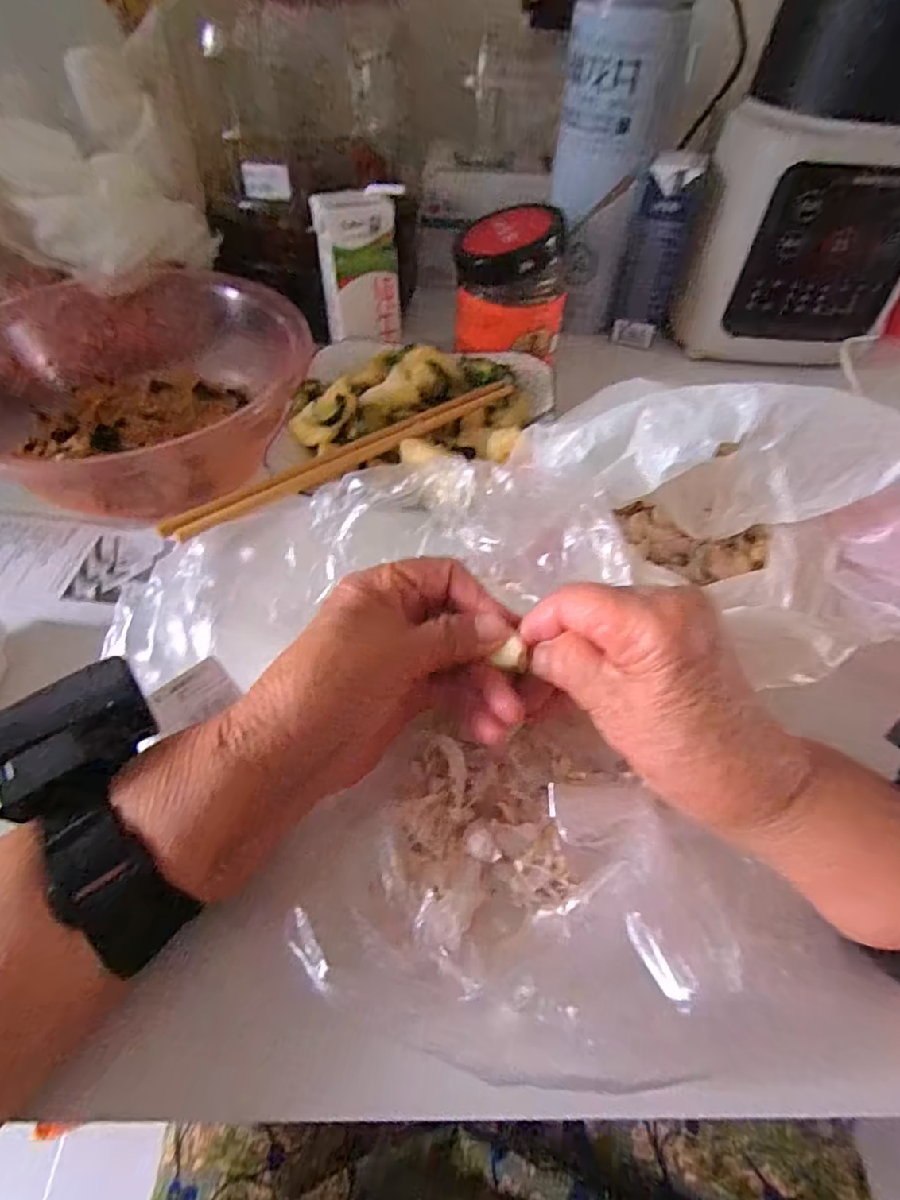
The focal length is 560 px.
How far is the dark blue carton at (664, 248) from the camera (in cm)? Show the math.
Endpoints: (683, 150), (629, 345)
Physical size ≈ 16.4 cm
Apparent size = √((683 - 629)² + (345 - 150)²) = 202 px
Depth = focal length × physical size / apparent size = 560 × 16.4 / 202 = 45.5 cm
